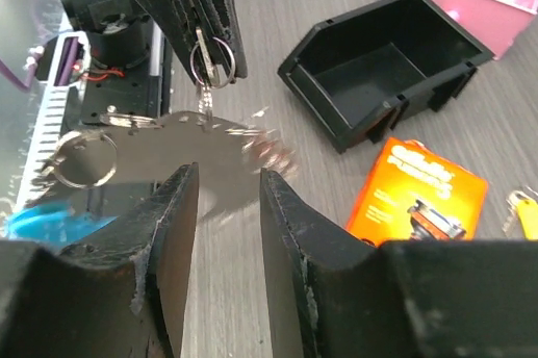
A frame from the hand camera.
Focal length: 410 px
Could a small rightward step, from the camera's view, help line the gripper up with the orange packet at 416,196?
yes

Hit the orange packet at 416,196 from its left side, as seen in the image: would it move toward the picture's middle?
no

